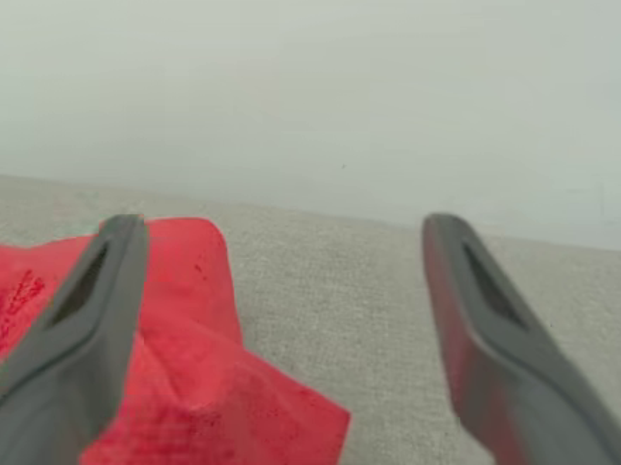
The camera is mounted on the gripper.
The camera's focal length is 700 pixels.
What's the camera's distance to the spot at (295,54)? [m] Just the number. 0.604
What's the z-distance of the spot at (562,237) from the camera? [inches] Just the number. 25.4
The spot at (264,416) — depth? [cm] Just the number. 21.1
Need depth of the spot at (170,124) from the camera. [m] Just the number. 0.650
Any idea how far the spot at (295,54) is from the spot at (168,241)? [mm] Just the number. 353
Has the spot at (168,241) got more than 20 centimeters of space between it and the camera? Yes.
